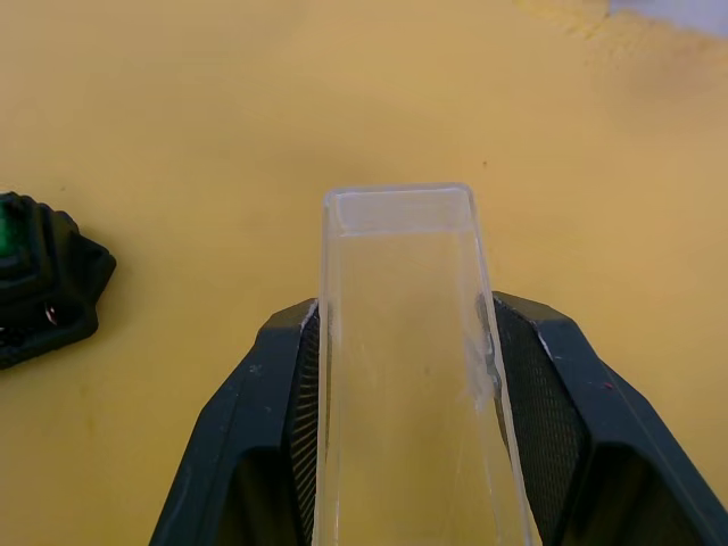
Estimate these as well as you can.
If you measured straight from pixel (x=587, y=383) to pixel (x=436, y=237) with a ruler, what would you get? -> Just about 5.9 centimetres.
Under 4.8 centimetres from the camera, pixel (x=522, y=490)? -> No
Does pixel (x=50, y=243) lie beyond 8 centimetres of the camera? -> Yes
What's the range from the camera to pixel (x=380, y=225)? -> It's roughly 10.8 centimetres from the lens.
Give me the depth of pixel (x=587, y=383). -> Roughly 6.3 centimetres from the viewpoint.
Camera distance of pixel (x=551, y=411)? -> The camera is 6.6 centimetres from pixel (x=551, y=411).
